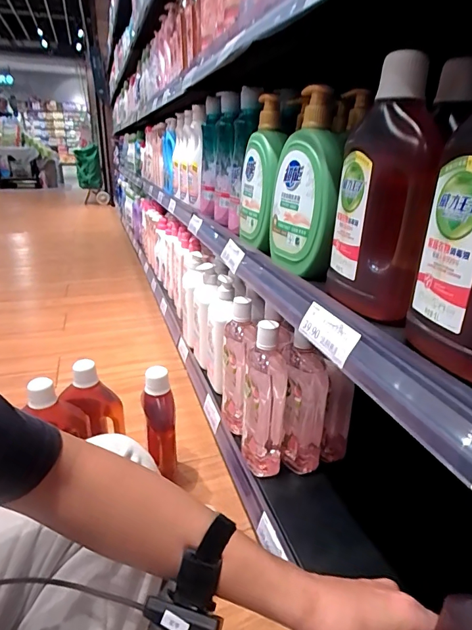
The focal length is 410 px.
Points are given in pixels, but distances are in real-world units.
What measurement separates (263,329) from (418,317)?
286mm

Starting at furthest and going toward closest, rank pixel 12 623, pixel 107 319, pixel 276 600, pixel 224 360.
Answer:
1. pixel 107 319
2. pixel 224 360
3. pixel 12 623
4. pixel 276 600

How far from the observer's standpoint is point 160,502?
0.375 meters

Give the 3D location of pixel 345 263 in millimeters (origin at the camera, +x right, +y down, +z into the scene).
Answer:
(125, -59, 463)

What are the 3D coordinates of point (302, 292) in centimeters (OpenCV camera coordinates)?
(8.5, -2.9, 52.5)

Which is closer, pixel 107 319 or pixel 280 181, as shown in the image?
pixel 280 181

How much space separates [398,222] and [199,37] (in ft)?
2.311

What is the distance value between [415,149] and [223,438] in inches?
24.12

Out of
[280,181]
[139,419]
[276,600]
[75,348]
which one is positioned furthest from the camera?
[75,348]

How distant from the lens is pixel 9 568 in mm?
428

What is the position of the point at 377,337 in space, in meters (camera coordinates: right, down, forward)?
(0.138, 0.022, 0.395)

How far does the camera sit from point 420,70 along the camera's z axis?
37.6 cm

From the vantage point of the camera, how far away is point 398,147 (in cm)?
40.6

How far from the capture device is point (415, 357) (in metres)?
0.353

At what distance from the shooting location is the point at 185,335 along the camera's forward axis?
1142 mm

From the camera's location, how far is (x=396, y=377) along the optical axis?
0.360 meters

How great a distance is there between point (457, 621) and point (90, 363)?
64.3cm

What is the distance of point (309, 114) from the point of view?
20.73 inches

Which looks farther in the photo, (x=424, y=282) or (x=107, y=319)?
(x=107, y=319)

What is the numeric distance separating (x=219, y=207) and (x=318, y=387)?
0.462 metres

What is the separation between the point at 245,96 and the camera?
28.91 inches

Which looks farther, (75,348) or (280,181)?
(75,348)

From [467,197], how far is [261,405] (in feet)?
1.509
